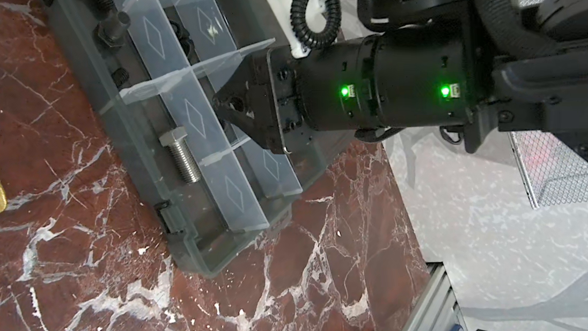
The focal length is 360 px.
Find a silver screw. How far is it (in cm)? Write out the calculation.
Pixel: (179, 158)
Edge pixels: (170, 131), (191, 183)
Apparent span = √((191 − 170)² + (183 − 131)²) = 56 px
Physical span ≈ 4.9 cm
Depth = focal length × physical span ÷ apparent span = 360 × 4.9 ÷ 56 = 31.5 cm
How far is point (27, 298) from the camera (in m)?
0.24
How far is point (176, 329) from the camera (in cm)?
30.8
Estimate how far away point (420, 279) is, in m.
0.62
